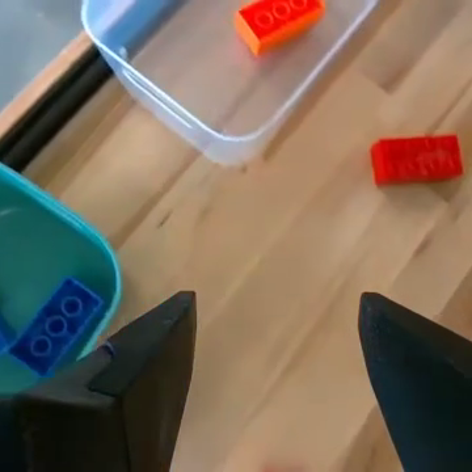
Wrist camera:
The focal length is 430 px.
> If the photo were cut vertically halfway between the blue block near (64, 316) and the red block near (411, 159), would the blue block near (64, 316) be on the right or left piece?
left
> If you removed whichever of the blue block near (64, 316) or the orange two-by-four studded brick near (272, 20) is further right in the image, which would remain?
the blue block
> Were the orange two-by-four studded brick near (272, 20) swapped with the red block near (411, 159), would the orange two-by-four studded brick near (272, 20) move toward the right side of the frame?
yes
